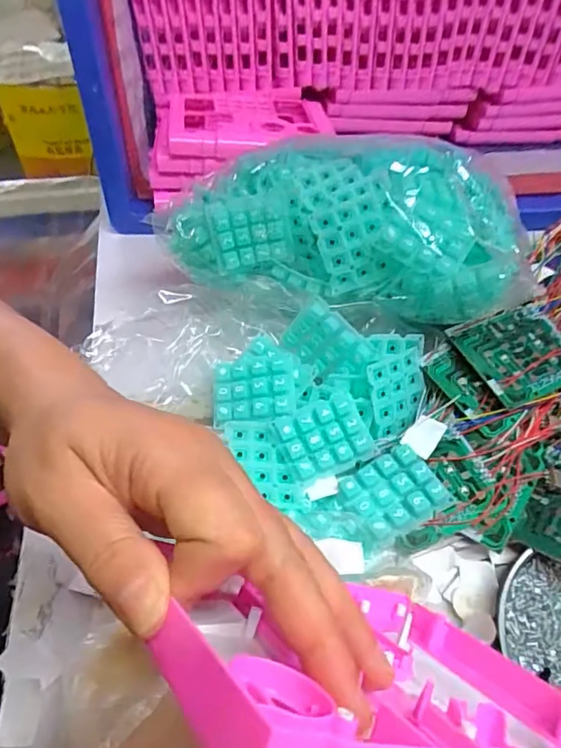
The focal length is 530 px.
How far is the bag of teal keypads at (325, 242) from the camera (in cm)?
41.4
